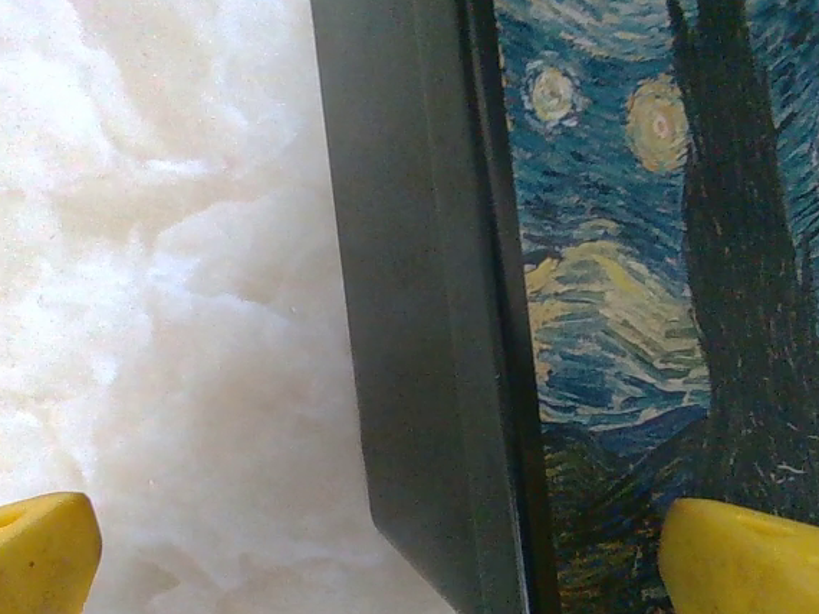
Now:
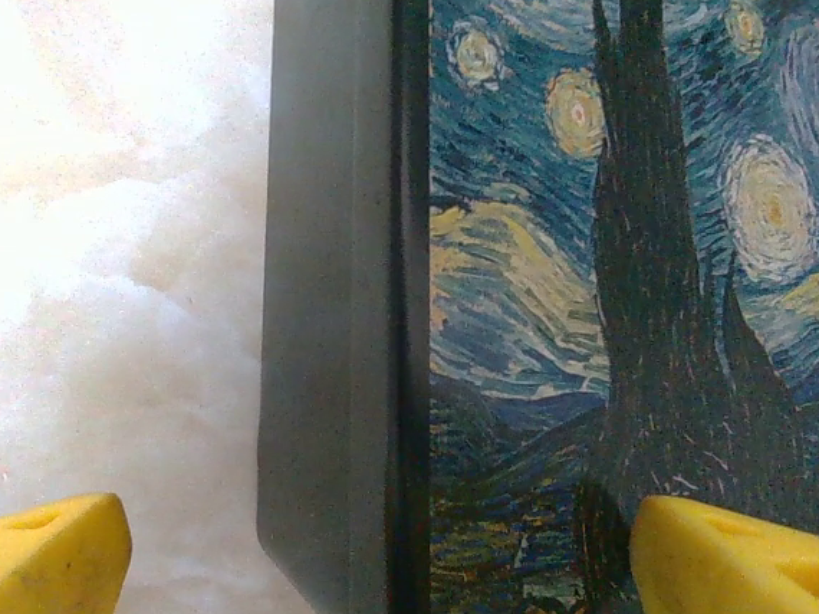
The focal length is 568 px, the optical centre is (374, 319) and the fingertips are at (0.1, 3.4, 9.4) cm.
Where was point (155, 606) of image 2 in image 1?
[286, 583]
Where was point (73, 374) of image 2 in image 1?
[198, 389]
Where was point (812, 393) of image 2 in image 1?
out of view
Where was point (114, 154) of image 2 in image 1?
[208, 177]
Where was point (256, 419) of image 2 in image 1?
[357, 412]
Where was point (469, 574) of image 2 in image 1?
[593, 591]
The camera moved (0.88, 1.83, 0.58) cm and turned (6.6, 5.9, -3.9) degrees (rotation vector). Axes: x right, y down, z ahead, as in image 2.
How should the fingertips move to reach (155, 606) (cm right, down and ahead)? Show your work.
Same point in image 1: (286, 583)
Lens distortion: small
Without the rotation = (286, 583) rotated by (-6.6, -5.9, 3.9) degrees = (195, 666)
Shift in y = 666 - 606 = 60 px
Pixels from centre = 666 - 319 = 347 px
Depth = (focal length * move down - pixels from centre * move ahead) / shift = (568 * 1.83 - 347 * 0.58) / 60 = (1039.44 - 201.26) / 60 = 838.18 / 60 = 14.0 cm
Right of the camera ≈ -5.5 cm
Down from the camera ≈ 7.2 cm
Offset = (right, down, depth) - fingertips = (-5.5, 7.2, 14.0) - (0.1, 3.4, 9.4) = (-5.6, 3.8, 4.6) cm
Is that point where the fingertips would close? no
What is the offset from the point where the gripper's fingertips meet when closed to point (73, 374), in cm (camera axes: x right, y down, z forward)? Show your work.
Same point in image 1: (198, 389)
Lens distortion: small
Without the rotation = (198, 389) rotated by (-6.6, -5.9, 3.9) degrees = (120, 446)
Shift in y = 446 - 374 = 72 px
Pixels from centre = 446 - 319 = 127 px
Depth = (focal length * move down - pixels from centre * move ahead) / shift = (568 * 1.83 - 127 * 0.58) / 72 = (1039.44 - 73.66) / 72 = 965.78 / 72 = 13.4 cm
Right of the camera = (x - centre x) * depth / focal length = (73 - 374) * 13.4 / 568 = -7.1 cm
Down from the camera = (y - centre y) * depth / focal length = (374 - 319) * 13.4 / 568 = 1.3 cm
Offset = (right, down, depth) - fingertips = (-7.1, 1.3, 13.4) - (0.1, 3.4, 9.4) = (-7.2, -2.1, 4.0) cm
Is that point where the fingertips would close? no
